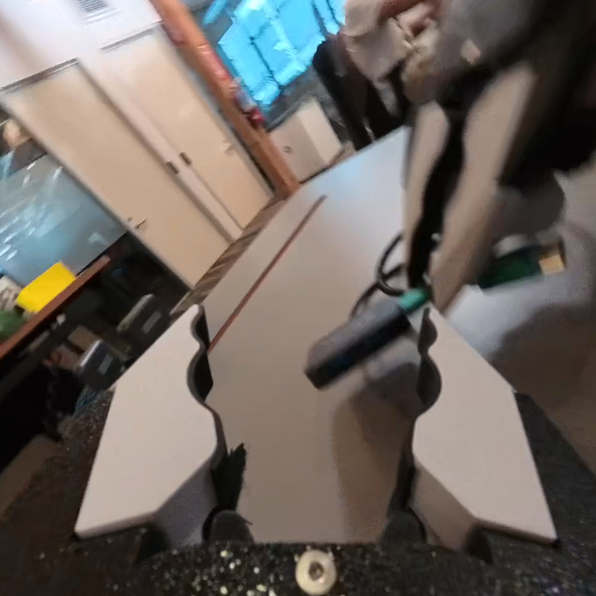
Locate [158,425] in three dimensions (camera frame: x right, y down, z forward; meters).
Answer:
(-0.032, 0.030, 0.076)

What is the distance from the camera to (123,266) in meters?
3.85

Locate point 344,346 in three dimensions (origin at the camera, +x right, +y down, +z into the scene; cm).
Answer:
(2.4, 2.6, 16.7)

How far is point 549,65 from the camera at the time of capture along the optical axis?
123 millimetres

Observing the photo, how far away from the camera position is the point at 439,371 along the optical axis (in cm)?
9.1

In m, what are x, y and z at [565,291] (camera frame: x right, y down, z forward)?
(0.143, -0.002, 0.175)

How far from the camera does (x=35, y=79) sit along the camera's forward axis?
364.0cm

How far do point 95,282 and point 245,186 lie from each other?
394.5 cm

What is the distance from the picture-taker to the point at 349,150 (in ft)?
15.09

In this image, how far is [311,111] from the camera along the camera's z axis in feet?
14.72

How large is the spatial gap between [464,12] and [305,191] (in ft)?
2.02

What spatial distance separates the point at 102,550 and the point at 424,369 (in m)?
0.09

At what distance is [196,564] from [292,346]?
260 mm

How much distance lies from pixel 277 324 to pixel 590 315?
0.26m

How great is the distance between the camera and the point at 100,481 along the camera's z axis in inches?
2.50

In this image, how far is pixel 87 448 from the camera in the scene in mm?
71

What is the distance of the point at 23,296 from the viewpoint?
1.62 metres

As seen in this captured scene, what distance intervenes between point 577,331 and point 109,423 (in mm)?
193
